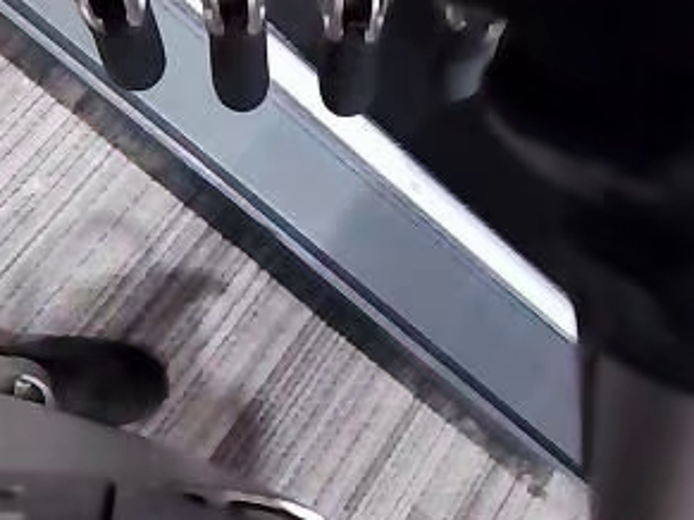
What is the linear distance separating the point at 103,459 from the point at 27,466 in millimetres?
15

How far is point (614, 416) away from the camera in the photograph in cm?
8.6

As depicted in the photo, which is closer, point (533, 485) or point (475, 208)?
point (475, 208)

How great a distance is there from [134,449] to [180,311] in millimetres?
404

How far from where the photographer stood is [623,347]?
3.09 inches

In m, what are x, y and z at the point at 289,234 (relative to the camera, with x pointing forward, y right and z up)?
(0.458, -0.037, 0.016)

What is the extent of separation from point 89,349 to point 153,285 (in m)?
0.068

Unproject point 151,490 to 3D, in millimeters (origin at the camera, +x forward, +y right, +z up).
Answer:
(132, -36, -42)

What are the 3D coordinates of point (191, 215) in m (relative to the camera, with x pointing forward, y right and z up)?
(0.576, -0.125, 0.036)

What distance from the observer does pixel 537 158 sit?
0.233 ft

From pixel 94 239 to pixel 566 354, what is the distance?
1.177ft

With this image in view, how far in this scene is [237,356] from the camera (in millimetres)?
571

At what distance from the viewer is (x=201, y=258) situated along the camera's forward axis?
574 millimetres

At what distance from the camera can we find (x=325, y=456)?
1.904 feet

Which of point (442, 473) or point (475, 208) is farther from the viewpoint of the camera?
point (442, 473)

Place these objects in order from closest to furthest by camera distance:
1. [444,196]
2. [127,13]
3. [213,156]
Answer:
[127,13], [213,156], [444,196]

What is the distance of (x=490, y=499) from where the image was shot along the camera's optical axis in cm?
61.6

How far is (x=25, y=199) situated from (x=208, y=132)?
0.188 metres

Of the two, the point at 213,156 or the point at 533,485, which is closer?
the point at 213,156

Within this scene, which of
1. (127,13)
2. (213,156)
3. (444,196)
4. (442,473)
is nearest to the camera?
(127,13)

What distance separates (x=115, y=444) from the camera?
0.167 metres

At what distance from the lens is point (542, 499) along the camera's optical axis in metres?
0.629

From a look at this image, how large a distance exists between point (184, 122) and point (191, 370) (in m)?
0.208
